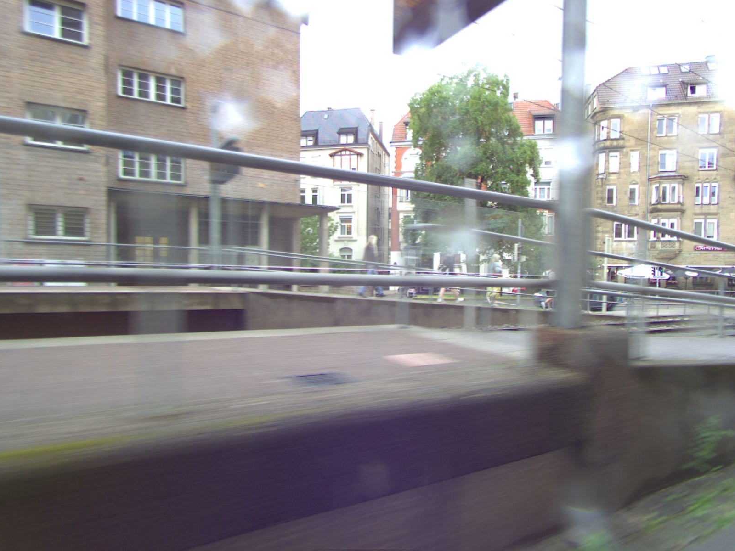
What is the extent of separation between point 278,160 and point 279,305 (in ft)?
28.9

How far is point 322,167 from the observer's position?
185cm

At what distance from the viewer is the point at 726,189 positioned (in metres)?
44.9

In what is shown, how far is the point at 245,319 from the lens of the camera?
992cm

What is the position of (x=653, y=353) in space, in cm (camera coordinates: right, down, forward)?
(220, 57, 346)

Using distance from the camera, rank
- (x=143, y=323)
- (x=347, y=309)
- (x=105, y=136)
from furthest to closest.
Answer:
(x=347, y=309) > (x=143, y=323) > (x=105, y=136)

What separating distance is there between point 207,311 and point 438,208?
2359 centimetres

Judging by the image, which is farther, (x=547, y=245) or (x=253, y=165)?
(x=547, y=245)

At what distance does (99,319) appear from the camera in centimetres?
883

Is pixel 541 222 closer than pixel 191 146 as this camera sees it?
No

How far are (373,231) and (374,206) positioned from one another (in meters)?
3.40

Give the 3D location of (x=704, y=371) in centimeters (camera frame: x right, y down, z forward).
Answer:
(247, 67, 330)

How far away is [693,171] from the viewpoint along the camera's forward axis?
4531cm

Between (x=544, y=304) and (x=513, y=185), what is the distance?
87.7 ft

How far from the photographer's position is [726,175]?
44.9 meters

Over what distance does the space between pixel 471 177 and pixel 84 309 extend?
7801 mm

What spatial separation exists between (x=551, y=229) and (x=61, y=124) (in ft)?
7.81

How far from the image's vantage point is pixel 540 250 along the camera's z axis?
260cm

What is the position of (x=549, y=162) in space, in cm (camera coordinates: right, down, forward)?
(107, -63, 266)

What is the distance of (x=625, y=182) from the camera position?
47.1 m

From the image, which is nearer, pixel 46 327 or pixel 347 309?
pixel 46 327

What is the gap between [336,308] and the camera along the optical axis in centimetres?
1109

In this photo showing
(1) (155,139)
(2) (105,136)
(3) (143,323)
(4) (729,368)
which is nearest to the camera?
(2) (105,136)
